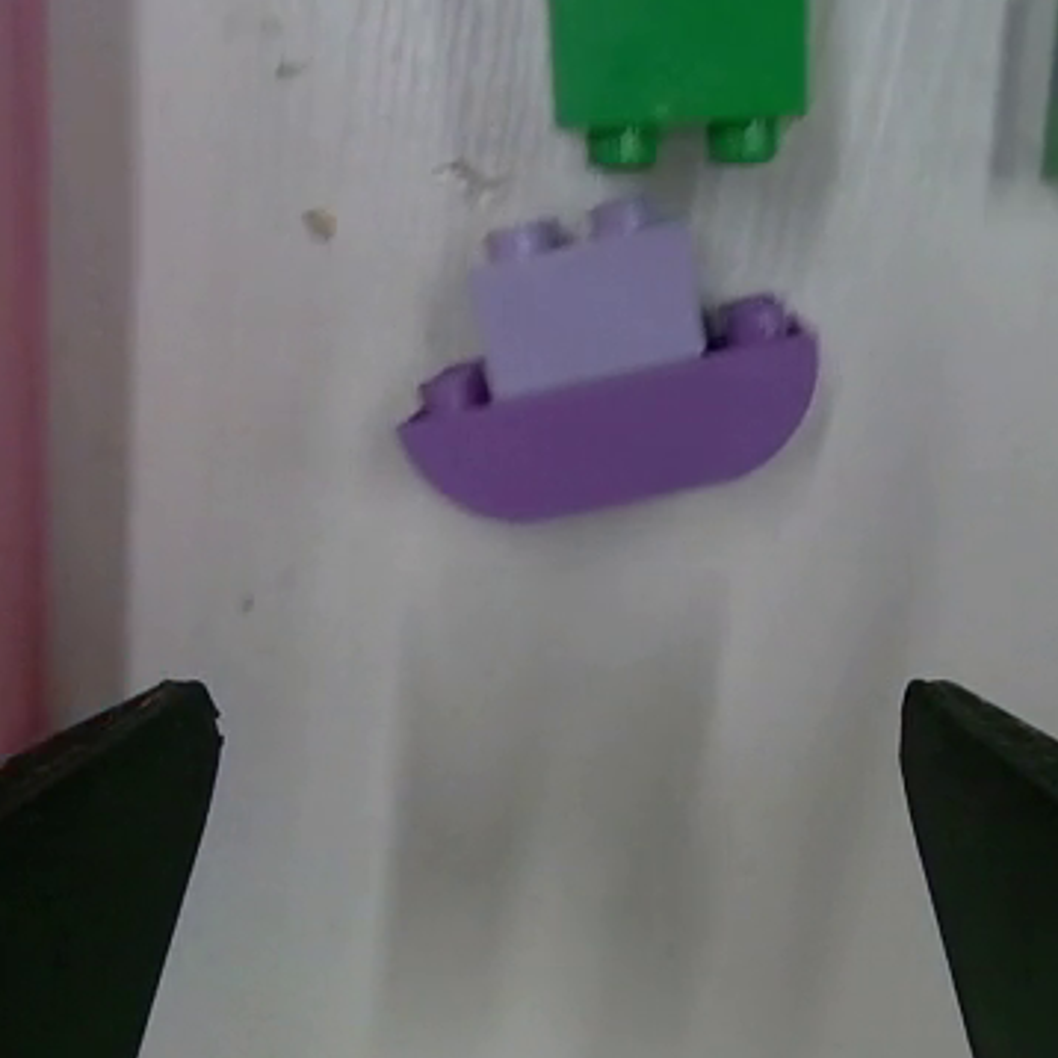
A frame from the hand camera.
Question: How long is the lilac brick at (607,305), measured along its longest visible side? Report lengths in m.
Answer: approximately 0.033 meters

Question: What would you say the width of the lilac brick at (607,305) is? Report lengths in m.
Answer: approximately 0.020 meters

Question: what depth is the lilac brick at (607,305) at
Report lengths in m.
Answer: approximately 0.173 meters

